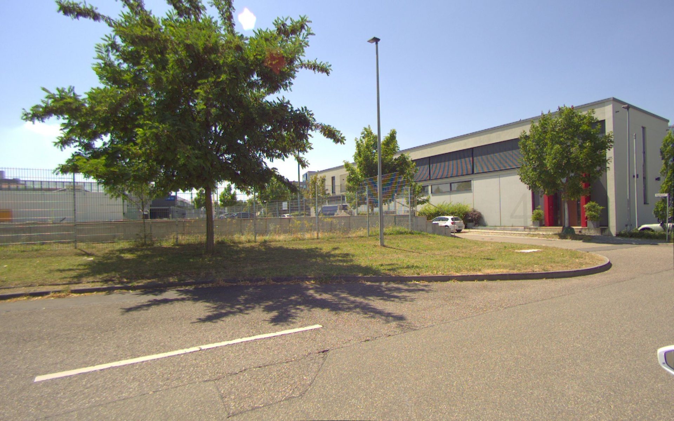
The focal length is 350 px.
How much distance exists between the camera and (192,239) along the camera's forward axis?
11.0 m

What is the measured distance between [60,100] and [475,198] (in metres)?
33.3

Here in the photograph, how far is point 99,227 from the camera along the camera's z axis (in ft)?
35.1

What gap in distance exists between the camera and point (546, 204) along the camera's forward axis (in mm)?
28730

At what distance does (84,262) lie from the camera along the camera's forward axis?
7438 mm

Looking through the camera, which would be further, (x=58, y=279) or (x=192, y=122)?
(x=192, y=122)

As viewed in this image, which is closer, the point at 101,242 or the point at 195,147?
the point at 195,147

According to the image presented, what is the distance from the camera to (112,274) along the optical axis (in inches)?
264

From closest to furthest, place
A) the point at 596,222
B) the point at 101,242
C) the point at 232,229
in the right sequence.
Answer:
1. the point at 101,242
2. the point at 232,229
3. the point at 596,222

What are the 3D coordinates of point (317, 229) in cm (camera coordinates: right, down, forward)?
(-95, 69, 1469)

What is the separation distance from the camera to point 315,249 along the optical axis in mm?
10592

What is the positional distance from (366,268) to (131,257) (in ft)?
18.3

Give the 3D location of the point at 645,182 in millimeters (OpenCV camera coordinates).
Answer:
(25862, -2497, 29218)

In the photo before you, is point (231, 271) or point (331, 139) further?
point (331, 139)

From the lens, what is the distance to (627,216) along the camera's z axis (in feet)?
88.2

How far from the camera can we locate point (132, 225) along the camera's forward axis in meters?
11.2

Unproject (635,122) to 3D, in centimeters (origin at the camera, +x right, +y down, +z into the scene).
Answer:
(2402, -708, 2807)

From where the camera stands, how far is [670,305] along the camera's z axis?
580 centimetres

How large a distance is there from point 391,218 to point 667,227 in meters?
19.8

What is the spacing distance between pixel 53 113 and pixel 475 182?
109ft

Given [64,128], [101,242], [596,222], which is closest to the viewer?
[64,128]

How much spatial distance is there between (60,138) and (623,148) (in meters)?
29.8

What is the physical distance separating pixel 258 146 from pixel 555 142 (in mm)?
21290
